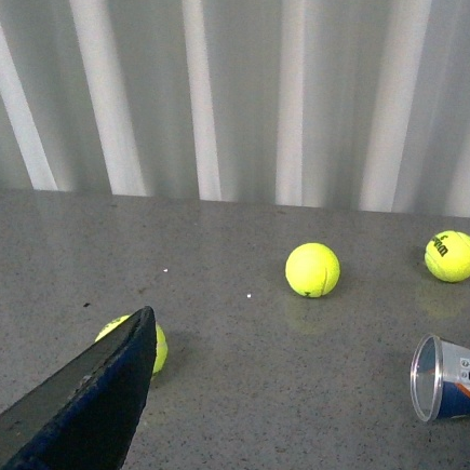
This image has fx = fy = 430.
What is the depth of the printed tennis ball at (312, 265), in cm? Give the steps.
Physical size ≈ 6.6 cm
Opposite edges: (312, 243), (312, 297)
Apparent size = 297 − 243 = 54 px
Depth = focal length × physical size ÷ apparent size = 430 × 6.6 ÷ 54 = 52.6 cm
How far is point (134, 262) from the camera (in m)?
0.595
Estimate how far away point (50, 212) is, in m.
0.702
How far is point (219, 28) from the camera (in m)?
0.614
